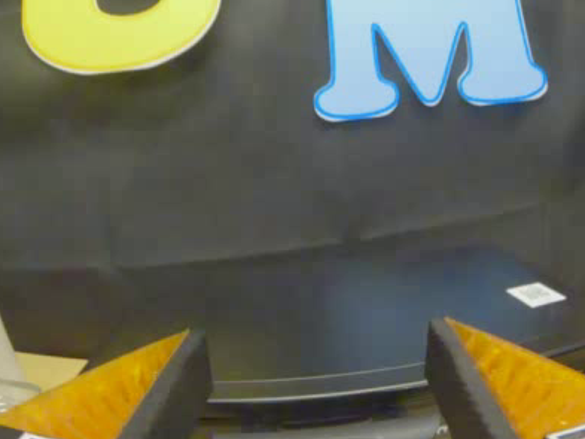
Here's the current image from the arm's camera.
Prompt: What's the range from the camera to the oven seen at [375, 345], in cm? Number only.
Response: 30.2

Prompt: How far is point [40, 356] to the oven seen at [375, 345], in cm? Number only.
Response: 59.6

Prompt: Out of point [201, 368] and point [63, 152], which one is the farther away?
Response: point [63, 152]

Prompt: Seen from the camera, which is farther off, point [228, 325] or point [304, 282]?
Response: point [304, 282]

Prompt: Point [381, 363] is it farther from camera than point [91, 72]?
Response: No.

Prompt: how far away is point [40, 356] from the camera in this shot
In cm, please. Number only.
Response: 66.0

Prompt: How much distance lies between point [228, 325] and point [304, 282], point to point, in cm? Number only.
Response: 10.9

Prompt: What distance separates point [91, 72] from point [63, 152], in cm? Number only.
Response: 12.9

